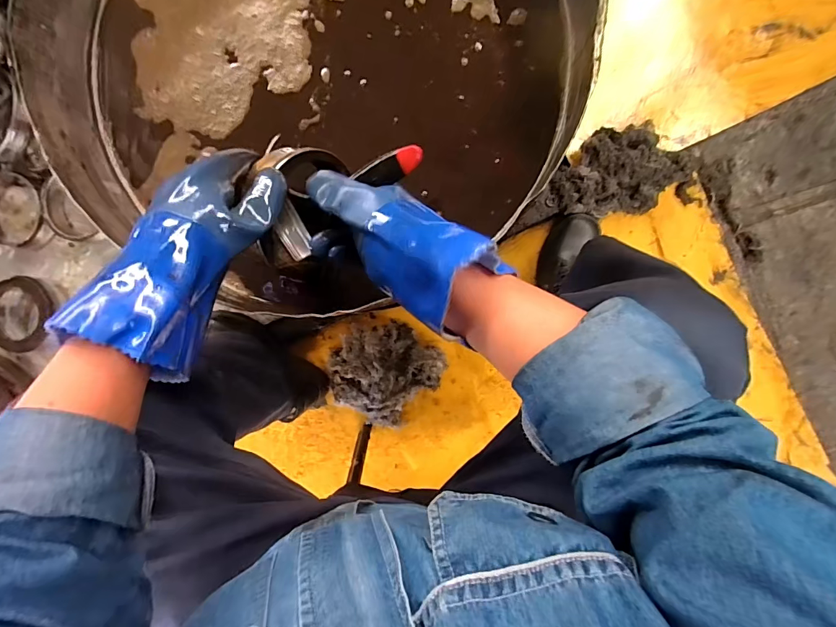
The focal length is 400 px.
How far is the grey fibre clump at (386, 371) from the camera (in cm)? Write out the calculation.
Opposite edges: (349, 324), (438, 388)
Physical size ≈ 20.3 cm
Apparent size = sqrt((438 - 349)^2 + (388 - 324)^2) = 110 px
Depth = focal length * physical size / apparent size = 400 * 20.3 / 110 = 73.8 cm
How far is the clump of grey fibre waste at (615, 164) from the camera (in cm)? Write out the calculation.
Opposite edges: (549, 182), (698, 164)
Physical size ≈ 26.1 cm
Apparent size = sqrt((698 - 549)^2 + (182 - 164)^2) = 150 px
Depth = focal length * physical size / apparent size = 400 * 26.1 / 150 = 69.6 cm
